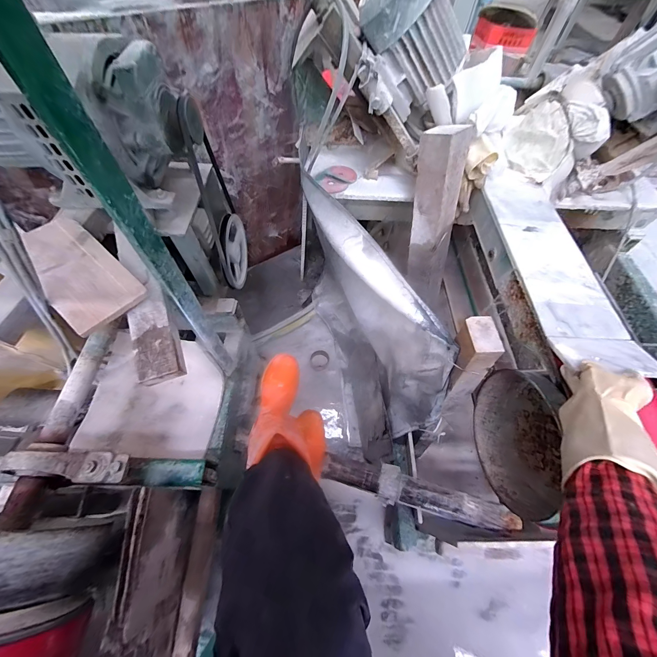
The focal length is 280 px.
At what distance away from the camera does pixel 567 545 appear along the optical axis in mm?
236

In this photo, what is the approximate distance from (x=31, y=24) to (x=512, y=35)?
2062 millimetres

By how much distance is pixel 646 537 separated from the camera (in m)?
0.216

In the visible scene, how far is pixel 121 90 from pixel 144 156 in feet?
0.326

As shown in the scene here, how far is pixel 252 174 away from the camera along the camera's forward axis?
109.6 centimetres

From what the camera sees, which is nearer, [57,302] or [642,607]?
[642,607]

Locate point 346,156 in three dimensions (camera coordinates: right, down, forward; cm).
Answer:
(5.7, -53.9, 89.3)

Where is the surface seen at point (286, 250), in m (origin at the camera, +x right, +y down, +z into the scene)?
(-0.239, -0.445, 1.619)

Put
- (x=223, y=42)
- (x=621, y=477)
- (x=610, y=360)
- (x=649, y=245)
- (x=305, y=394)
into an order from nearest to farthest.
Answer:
(x=621, y=477) → (x=610, y=360) → (x=223, y=42) → (x=305, y=394) → (x=649, y=245)

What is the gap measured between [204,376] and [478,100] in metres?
0.919

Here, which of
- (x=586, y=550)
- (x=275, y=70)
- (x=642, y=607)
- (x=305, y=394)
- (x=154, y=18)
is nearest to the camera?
(x=642, y=607)

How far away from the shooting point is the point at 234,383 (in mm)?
821

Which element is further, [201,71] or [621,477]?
[201,71]

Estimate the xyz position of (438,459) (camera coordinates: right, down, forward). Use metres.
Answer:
(0.433, 0.512, 1.115)

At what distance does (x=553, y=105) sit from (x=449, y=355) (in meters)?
0.650

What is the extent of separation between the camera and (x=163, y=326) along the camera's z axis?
0.504m

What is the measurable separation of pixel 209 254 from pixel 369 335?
1.876 feet

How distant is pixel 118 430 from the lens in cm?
71.2

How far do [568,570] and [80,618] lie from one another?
63.8cm

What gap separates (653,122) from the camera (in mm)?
663

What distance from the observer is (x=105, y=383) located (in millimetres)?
757

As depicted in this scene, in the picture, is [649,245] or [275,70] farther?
[649,245]

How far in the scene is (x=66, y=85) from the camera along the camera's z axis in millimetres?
270
